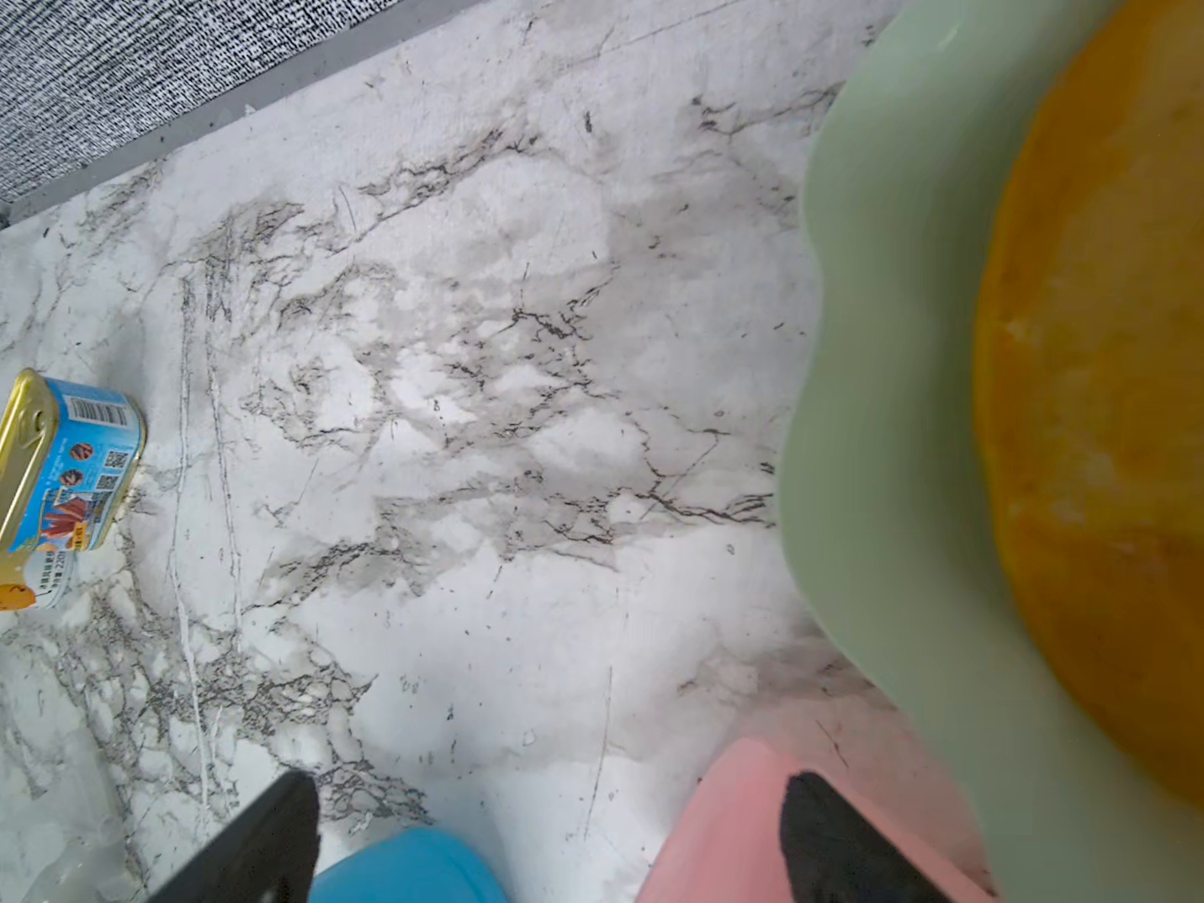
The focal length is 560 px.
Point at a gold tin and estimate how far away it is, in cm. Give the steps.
Location: (66, 447)
Edge pixels: (26, 550), (90, 386)
Apparent size = √((90 − 26)² + (550 − 386)²) = 176 px
Actual size ≈ 9.4 cm
Depth = focal length × actual size / apparent size = 560 × 9.4 / 176 = 29.9 cm
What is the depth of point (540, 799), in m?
0.194
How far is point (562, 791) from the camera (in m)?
0.190
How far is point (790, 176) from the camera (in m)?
0.175
